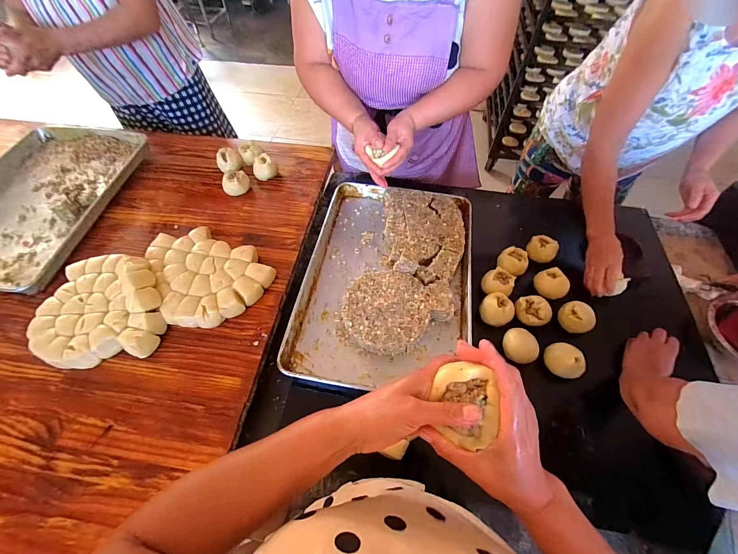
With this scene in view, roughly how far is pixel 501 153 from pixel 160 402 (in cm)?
214.9

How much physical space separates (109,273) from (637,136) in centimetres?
133.0

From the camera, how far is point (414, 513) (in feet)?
0.956

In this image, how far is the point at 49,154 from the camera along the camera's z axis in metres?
1.041

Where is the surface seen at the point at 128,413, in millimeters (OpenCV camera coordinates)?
(-475, 269, 620)

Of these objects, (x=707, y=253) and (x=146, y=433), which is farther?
(x=707, y=253)

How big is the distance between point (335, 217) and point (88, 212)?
687 millimetres

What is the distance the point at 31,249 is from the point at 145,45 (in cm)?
70.4

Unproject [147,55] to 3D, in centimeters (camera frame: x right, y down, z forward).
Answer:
(-71.4, -71.5, 101.5)

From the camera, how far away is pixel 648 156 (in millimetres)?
825

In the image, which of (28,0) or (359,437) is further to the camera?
(28,0)

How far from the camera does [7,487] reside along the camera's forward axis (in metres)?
0.553

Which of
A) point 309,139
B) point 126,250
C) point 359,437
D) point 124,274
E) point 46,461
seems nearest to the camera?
point 359,437

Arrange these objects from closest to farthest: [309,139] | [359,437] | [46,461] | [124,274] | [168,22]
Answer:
1. [359,437]
2. [46,461]
3. [124,274]
4. [168,22]
5. [309,139]

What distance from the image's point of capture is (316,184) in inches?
37.97

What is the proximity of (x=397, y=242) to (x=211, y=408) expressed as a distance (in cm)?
55.6

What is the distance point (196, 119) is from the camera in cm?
122.3

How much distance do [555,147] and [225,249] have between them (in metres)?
1.035

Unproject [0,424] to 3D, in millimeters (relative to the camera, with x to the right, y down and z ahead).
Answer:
(-705, 282, 601)

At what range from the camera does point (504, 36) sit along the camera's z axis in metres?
0.695

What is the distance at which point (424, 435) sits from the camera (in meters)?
0.296

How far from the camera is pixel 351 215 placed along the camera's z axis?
94.4cm

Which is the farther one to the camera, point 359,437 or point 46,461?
point 46,461
